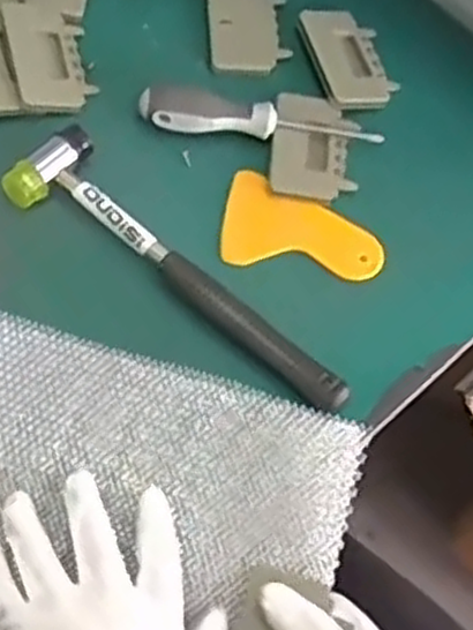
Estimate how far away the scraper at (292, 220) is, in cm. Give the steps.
Edges: (220, 230), (386, 253)
Actual size ≈ 10.7 cm
Apparent size = √((386 − 220)² + (253 − 230)²) = 168 px
Focal length ≈ 850 px
Distance = focal length × actual size / apparent size = 850 × 10.7 / 168 = 54.1 cm
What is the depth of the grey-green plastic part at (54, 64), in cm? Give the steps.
Edges: (30, 3), (62, 112)
Actual size ≈ 7.7 cm
Apparent size = √((62 − 30)² + (112 − 3)²) = 114 px
Distance = focal length × actual size / apparent size = 850 × 7.7 / 114 = 57.4 cm
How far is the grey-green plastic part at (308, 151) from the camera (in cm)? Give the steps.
Edges: (311, 96), (311, 201)
Actual size ≈ 6.9 cm
Apparent size = 201 − 96 = 105 px
Distance = focal length × actual size / apparent size = 850 × 6.9 / 105 = 55.9 cm
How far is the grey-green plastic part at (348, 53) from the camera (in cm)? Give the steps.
Edges: (326, 10), (371, 109)
Actual size ≈ 7.6 cm
Apparent size = √((371 − 326)² + (109 − 10)²) = 109 px
Distance = focal length × actual size / apparent size = 850 × 7.6 / 109 = 59.3 cm
